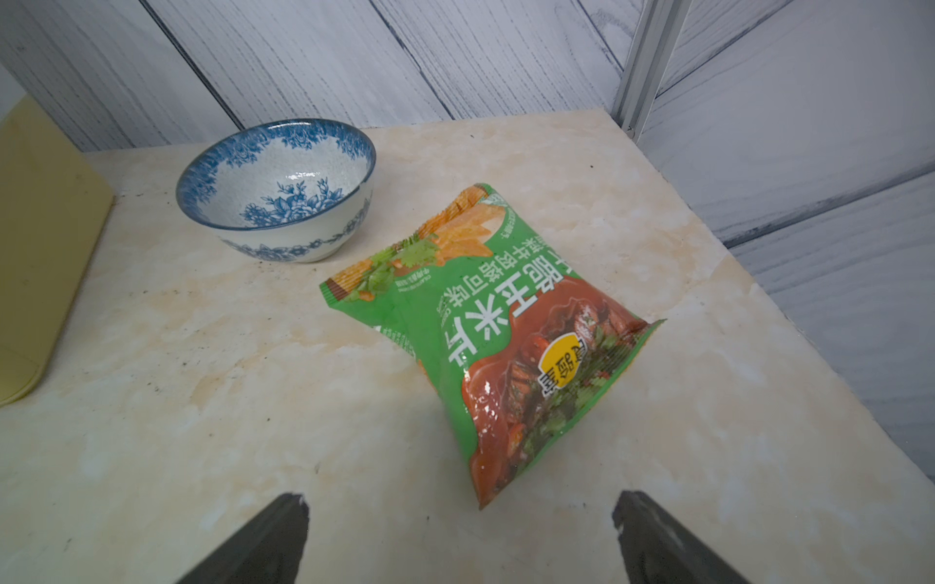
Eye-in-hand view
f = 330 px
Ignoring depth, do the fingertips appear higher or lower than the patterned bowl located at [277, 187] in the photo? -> lower
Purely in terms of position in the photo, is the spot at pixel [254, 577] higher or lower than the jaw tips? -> lower
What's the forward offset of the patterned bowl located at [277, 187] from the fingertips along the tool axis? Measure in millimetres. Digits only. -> 195
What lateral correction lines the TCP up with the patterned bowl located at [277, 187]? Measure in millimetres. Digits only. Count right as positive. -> -142
